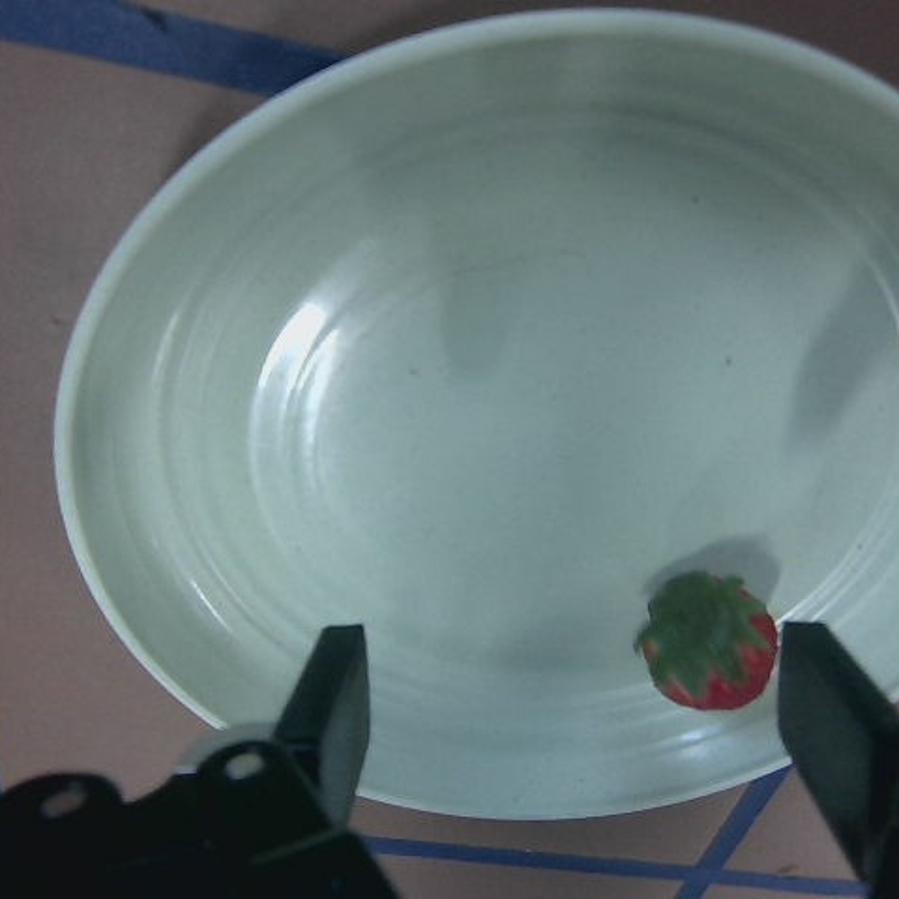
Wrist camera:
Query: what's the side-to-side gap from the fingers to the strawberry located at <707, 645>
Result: Right by 33 mm.
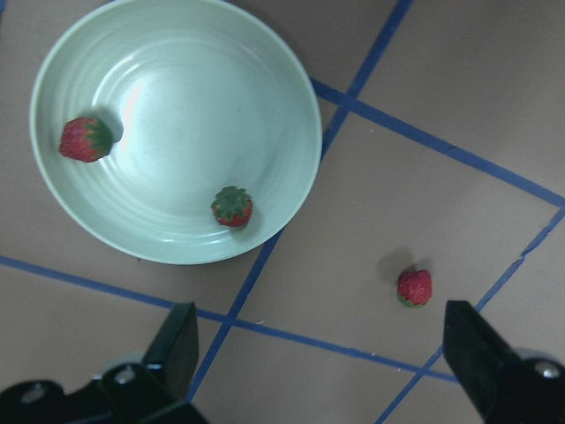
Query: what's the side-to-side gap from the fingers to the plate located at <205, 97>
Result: Left by 74 mm.
